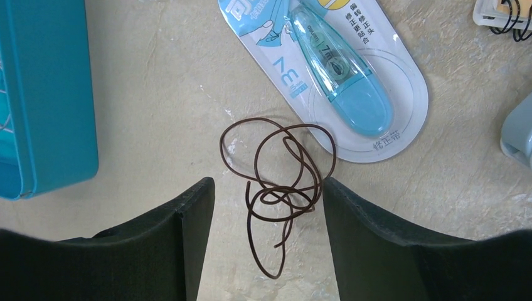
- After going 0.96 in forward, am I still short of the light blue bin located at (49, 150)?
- Yes.
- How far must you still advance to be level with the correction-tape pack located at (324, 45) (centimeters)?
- That'd be 5.9 cm.
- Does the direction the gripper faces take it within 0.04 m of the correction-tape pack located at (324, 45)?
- No.
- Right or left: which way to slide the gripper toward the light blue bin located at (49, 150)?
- The light blue bin located at (49, 150)? left.
